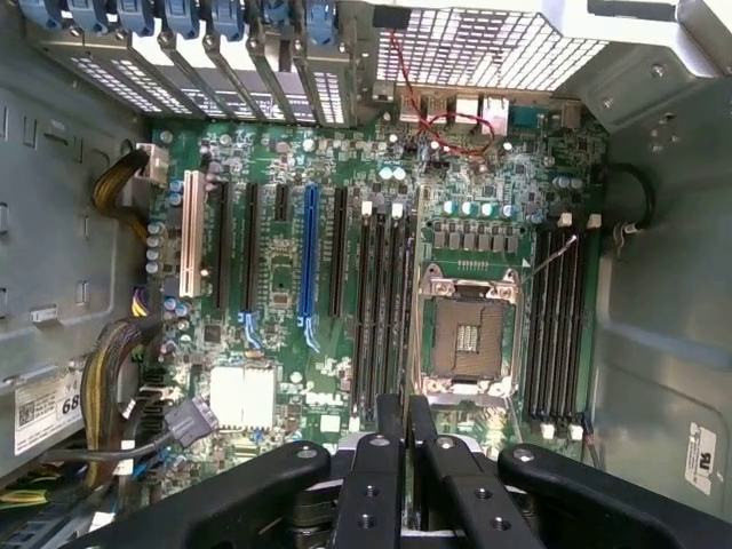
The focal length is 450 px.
Query: How far away from the viewer does the spot at pixel (162, 73) sit? Tell me briefly.
Result: 23.4 cm or so.
Query: From where this photo was taken, how far away is the spot at pixel (627, 383)? Answer in a sentence.
Result: That's 28.4 cm.
Query: Which is farther away in this picture, the spot at pixel (605, 82) or the spot at pixel (635, 281)? Tell me briefly.
Result: the spot at pixel (635, 281)
Query: Depth estimate for the spot at pixel (638, 255), please. Tell me briefly.
Result: About 27.8 cm.
Query: What is the distance between the camera and the spot at pixel (402, 129)? Tell me briefly.
Result: 31.2 cm from the camera.
Query: How far is the spot at pixel (402, 129) located from the spot at pixel (638, 255)? Tell me briefly.
Result: About 17.3 cm.
Query: Calculate the distance from the spot at pixel (55, 215) to the spot at pixel (627, 383). Tell me briefly.
Result: About 34.7 cm, straight-line.
Query: Guess how far the spot at pixel (55, 215) is from the lens. Answer in a sentence.
Result: It's about 23.2 cm away.
